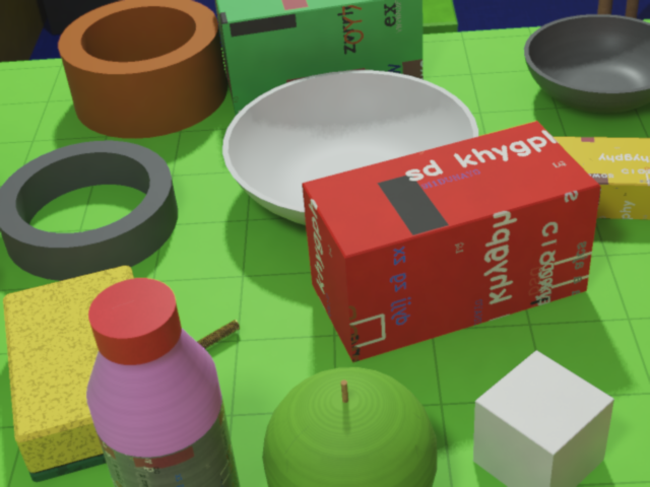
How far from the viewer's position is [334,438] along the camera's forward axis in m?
0.378

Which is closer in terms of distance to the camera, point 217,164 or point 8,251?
point 8,251

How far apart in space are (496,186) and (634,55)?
0.815ft

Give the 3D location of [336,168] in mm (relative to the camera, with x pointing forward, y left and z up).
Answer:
(609, -7, 45)

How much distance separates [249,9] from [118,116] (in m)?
0.108

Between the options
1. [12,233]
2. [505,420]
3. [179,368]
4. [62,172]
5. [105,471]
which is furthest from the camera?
[62,172]

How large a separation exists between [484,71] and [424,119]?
98 mm

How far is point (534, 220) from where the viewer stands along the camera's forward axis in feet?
1.555

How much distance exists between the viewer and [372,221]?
0.465 metres

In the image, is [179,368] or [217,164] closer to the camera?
[179,368]

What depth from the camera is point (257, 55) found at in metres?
0.640

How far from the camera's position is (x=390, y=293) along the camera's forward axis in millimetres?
471

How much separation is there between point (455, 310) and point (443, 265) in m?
0.033

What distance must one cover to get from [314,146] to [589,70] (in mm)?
197

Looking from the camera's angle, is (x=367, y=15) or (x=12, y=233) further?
(x=367, y=15)

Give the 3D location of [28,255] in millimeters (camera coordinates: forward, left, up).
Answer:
(548, 160, -6)

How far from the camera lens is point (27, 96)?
27.85 inches

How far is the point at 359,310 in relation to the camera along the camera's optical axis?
0.470 meters

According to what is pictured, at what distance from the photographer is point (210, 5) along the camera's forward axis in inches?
108.53

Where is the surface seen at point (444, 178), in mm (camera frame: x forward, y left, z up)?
(487, -57, 31)

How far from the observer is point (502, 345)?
0.494m

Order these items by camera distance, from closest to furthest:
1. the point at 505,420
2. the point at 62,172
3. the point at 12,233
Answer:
the point at 505,420 → the point at 12,233 → the point at 62,172
